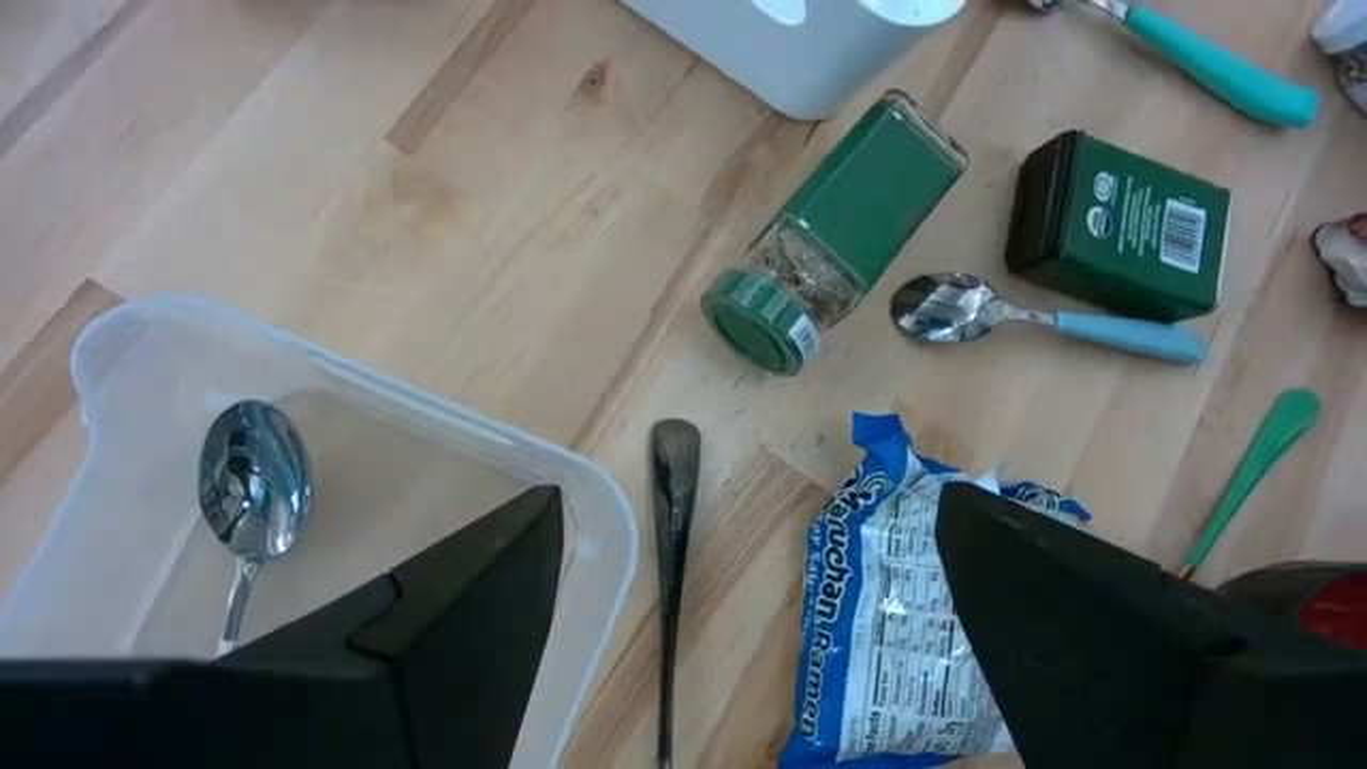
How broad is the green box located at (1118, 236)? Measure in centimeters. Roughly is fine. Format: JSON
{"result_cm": 6}
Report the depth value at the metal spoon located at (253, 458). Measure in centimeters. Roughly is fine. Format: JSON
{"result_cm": 20}
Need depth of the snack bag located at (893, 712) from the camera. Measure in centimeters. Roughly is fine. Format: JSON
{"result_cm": 23}
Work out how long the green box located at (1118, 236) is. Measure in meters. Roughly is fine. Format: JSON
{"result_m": 0.09}
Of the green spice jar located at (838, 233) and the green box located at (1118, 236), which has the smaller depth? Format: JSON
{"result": "green spice jar"}
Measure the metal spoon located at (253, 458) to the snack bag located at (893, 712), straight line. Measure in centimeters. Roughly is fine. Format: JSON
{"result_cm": 22}
